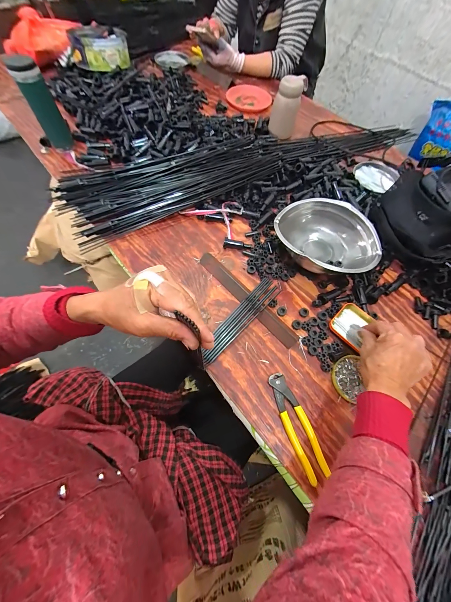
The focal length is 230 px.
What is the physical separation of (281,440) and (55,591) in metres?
0.31

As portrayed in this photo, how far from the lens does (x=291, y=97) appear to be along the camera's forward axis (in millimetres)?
709

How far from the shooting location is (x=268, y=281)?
1.587 feet

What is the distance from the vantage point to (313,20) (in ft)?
3.08

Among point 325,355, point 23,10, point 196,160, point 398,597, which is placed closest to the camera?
point 398,597

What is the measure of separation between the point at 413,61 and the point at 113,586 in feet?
7.25

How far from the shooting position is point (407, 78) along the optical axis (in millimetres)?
1353

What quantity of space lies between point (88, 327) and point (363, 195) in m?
0.67

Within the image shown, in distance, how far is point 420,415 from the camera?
0.41 meters

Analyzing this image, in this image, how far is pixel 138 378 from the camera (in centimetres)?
62.4

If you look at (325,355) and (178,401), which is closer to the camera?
(325,355)

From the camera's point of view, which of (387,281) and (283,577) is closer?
(283,577)

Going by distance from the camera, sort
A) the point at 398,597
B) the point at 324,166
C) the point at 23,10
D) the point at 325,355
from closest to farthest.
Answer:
the point at 398,597
the point at 325,355
the point at 324,166
the point at 23,10

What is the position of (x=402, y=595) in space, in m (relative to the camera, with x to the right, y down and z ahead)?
(0.148, 0.246, 0.196)

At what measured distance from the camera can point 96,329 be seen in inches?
12.07

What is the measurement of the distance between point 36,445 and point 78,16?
1472mm

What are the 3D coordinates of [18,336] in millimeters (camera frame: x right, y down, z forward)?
(-261, 44, 295)

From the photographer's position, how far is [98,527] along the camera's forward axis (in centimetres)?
19.5

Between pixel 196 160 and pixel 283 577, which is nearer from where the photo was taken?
pixel 283 577

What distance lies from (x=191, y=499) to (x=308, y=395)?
0.974ft

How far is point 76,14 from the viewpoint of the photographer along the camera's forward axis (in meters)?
0.90

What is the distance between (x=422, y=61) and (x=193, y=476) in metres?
2.17

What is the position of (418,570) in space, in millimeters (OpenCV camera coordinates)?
(270, 376, 327)
